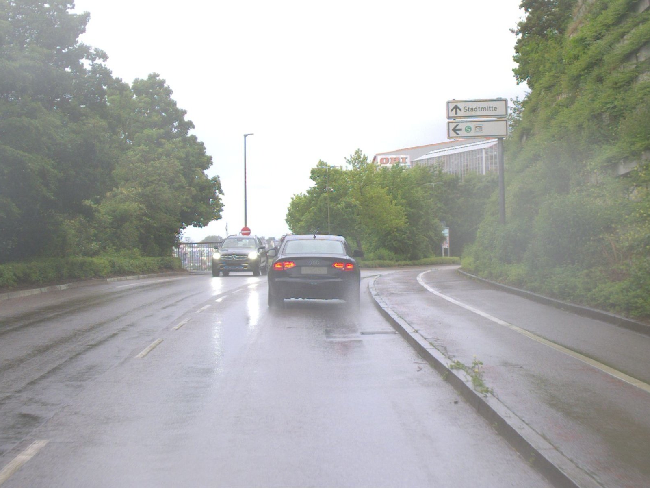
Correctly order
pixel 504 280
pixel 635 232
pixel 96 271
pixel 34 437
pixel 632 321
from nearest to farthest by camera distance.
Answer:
pixel 34 437
pixel 632 321
pixel 635 232
pixel 504 280
pixel 96 271

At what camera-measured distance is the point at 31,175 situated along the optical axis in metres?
33.1

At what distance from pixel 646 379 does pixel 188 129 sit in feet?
179

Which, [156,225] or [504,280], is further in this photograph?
[156,225]

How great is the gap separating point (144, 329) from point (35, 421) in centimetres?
943

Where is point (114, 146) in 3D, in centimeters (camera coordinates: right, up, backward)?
(-558, 256, -3676)

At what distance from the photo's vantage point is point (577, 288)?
75.3 ft

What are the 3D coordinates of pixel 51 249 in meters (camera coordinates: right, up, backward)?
(-8.04, -0.17, -40.76)

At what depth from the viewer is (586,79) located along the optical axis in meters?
33.9

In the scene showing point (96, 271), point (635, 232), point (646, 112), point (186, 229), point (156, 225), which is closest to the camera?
point (635, 232)

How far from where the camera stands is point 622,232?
24545 millimetres

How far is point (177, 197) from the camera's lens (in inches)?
2146

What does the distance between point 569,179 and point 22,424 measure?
21731 mm

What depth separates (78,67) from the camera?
3686 cm

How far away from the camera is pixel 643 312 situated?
61.1ft

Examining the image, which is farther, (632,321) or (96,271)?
(96,271)

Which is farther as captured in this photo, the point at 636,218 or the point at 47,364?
the point at 636,218

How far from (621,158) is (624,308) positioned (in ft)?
19.5

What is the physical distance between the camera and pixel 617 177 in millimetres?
25261

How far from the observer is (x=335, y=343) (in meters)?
25.4

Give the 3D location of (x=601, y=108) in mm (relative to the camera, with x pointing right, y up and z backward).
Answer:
(5522, 2684, -27950)

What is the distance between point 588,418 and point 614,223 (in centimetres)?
1468

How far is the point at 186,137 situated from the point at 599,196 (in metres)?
38.6
